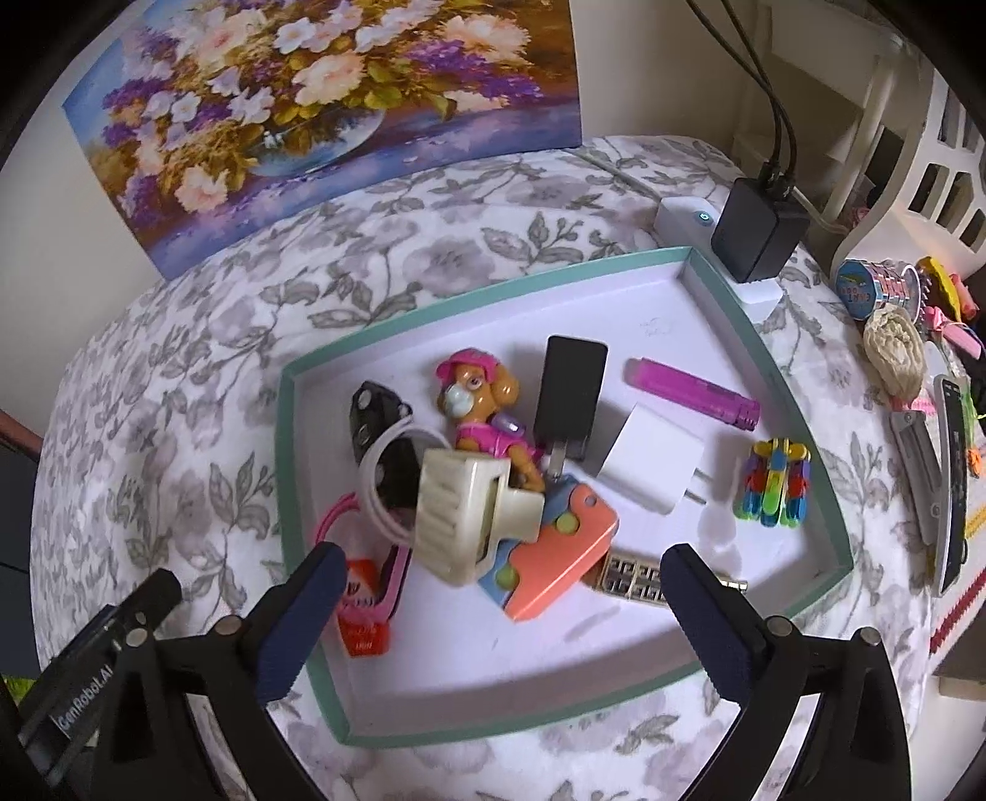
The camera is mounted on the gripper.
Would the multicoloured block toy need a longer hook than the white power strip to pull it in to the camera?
no
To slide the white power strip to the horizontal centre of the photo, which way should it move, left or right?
left
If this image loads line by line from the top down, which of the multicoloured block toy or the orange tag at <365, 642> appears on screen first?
the multicoloured block toy
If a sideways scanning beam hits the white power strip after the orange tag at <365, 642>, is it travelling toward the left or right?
right
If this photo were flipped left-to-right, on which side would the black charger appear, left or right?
left
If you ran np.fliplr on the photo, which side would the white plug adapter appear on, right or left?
left
